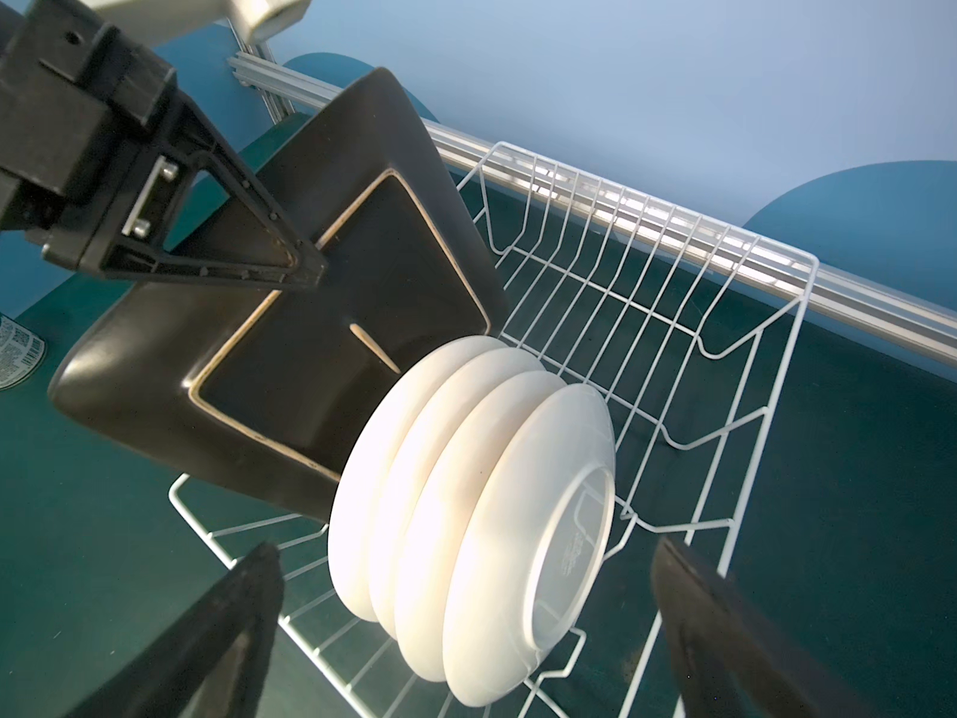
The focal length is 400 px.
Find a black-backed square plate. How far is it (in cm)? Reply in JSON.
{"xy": [316, 347], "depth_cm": 20.4}
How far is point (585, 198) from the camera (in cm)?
45.3
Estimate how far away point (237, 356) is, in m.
0.179
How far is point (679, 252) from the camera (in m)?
0.427
